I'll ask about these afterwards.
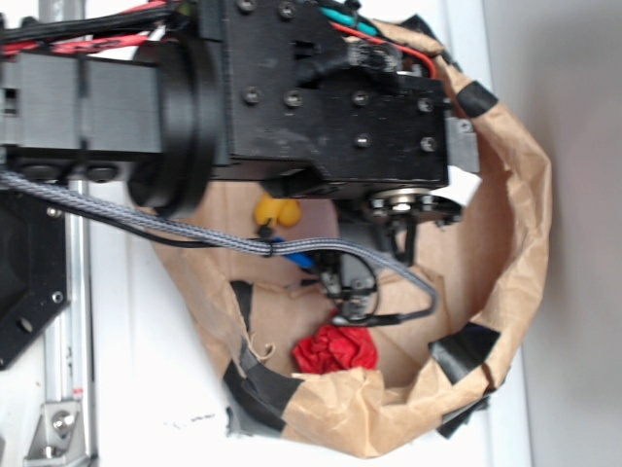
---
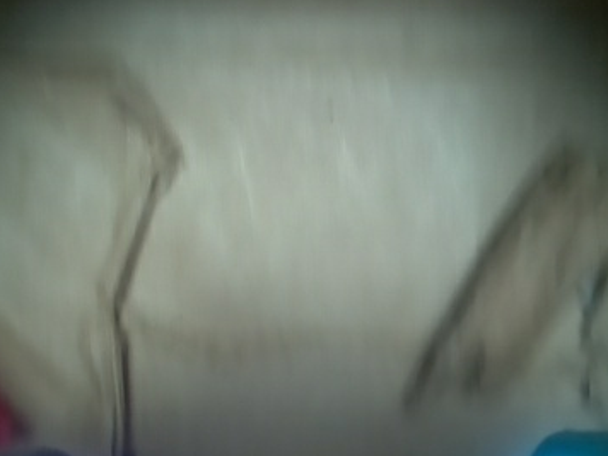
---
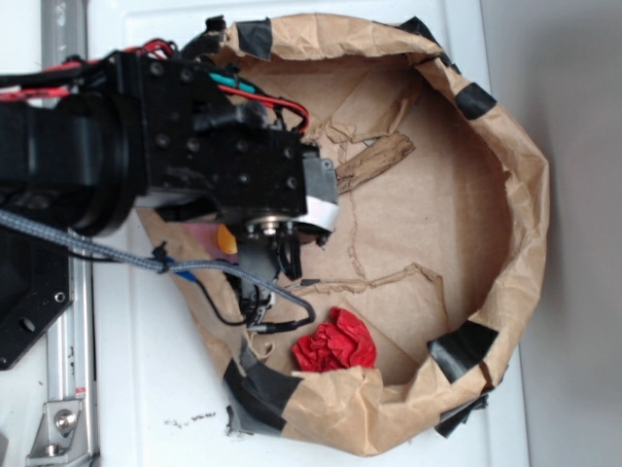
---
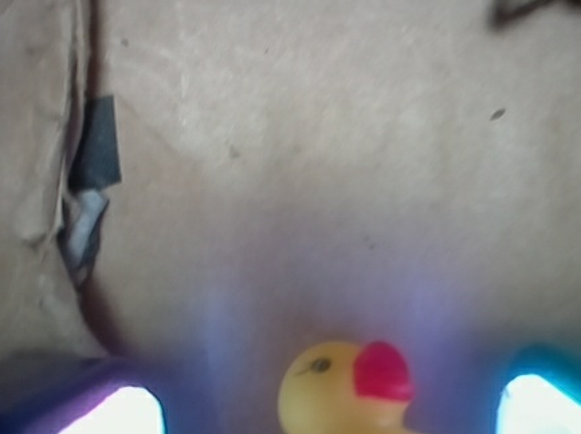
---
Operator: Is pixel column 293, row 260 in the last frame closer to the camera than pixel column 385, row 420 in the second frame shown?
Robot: Yes.
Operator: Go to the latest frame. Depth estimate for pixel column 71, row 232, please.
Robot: Roughly 7.0 cm.
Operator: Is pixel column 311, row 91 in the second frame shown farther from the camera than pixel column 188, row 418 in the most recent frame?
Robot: Yes.
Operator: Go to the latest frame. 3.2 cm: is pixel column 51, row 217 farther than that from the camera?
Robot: Yes.
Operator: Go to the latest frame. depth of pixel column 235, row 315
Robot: Roughly 7.1 cm.
